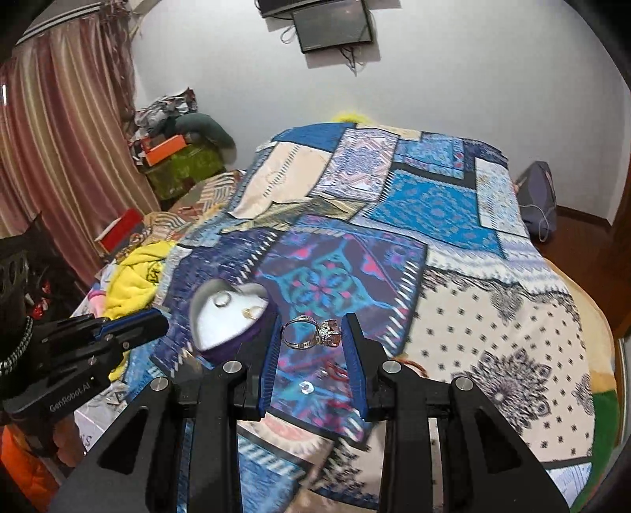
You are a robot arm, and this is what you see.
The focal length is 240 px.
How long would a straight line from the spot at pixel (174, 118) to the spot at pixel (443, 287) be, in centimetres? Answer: ~176.1 cm.
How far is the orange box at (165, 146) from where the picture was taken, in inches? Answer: ~48.8 in.
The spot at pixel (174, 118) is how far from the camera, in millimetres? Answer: ~1253 mm.
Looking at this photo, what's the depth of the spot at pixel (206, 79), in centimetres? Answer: ~126.1 cm.
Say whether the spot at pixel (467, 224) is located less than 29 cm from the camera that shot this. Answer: No.
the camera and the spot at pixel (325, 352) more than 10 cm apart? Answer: Yes.
